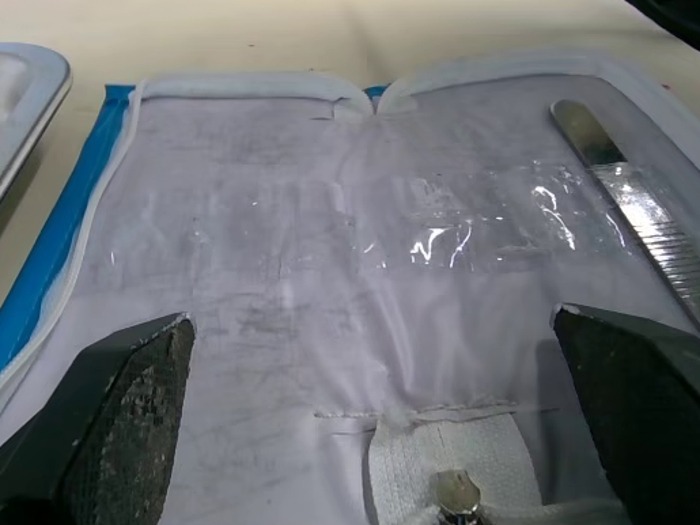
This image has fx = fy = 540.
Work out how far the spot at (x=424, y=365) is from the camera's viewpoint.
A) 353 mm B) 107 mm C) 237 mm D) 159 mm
B) 107 mm
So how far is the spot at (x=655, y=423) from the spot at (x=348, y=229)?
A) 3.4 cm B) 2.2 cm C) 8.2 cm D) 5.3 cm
C) 8.2 cm
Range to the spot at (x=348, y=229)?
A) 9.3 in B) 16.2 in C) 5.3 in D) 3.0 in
C) 5.3 in
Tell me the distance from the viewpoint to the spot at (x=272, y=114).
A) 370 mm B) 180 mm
B) 180 mm
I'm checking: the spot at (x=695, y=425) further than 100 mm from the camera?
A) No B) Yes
A) No
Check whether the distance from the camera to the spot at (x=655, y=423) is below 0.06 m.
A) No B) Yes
A) No
